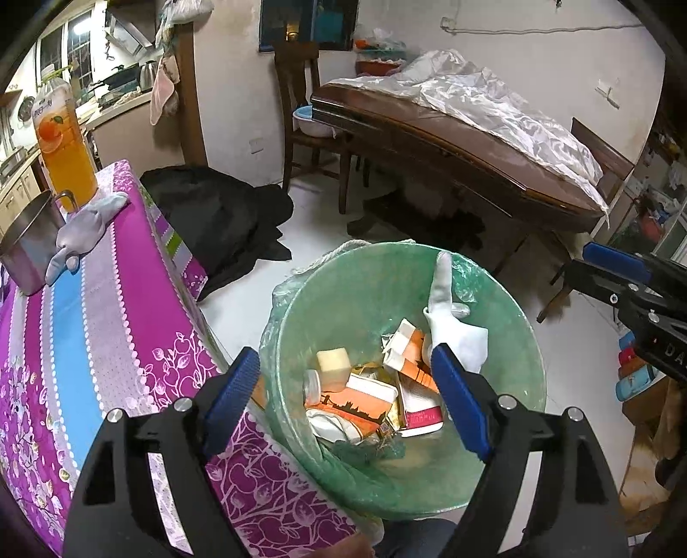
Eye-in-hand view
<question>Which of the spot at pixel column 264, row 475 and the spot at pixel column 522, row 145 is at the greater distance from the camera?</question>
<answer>spot at pixel column 522, row 145</answer>
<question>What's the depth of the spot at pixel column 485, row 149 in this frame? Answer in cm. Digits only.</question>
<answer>47.1</answer>
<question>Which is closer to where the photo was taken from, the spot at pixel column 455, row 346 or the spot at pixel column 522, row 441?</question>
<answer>spot at pixel column 522, row 441</answer>
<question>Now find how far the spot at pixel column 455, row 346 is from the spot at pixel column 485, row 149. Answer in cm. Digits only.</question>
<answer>46.9</answer>
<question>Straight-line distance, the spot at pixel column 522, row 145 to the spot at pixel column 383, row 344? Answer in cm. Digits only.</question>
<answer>65.7</answer>
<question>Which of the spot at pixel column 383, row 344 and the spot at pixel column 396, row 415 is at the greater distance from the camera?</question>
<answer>spot at pixel column 383, row 344</answer>
